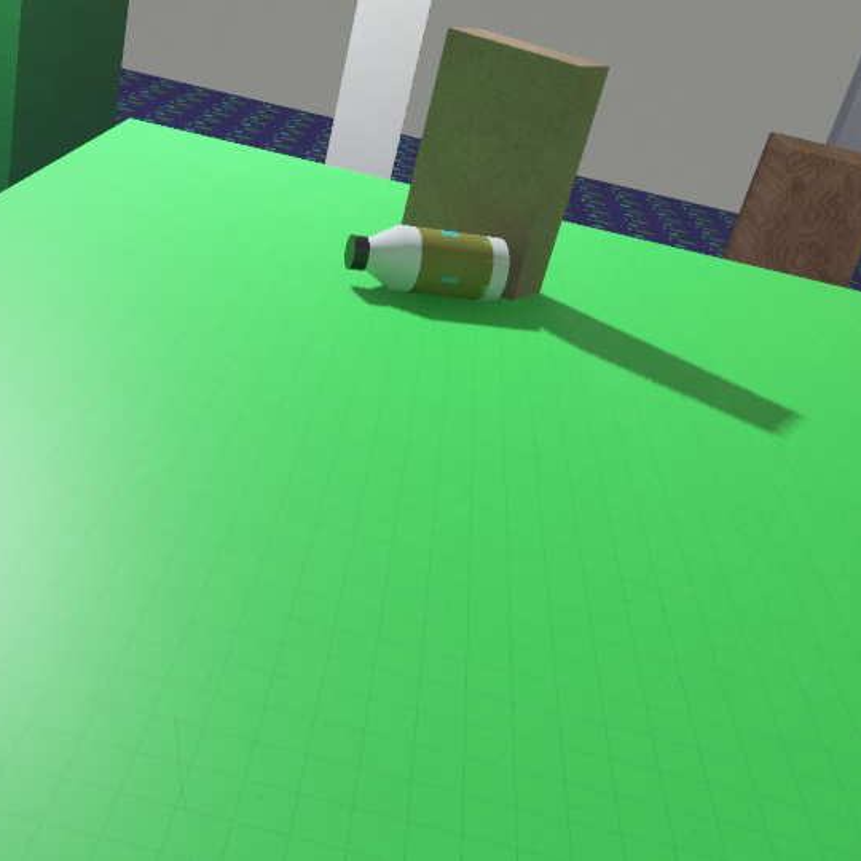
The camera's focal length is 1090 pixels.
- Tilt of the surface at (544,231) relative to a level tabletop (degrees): 90
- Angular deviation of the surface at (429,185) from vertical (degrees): 0
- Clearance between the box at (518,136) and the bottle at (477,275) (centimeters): 0.5
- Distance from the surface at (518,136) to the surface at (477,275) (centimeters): 12.9
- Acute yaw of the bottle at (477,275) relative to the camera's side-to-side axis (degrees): 18
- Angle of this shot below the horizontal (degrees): 25
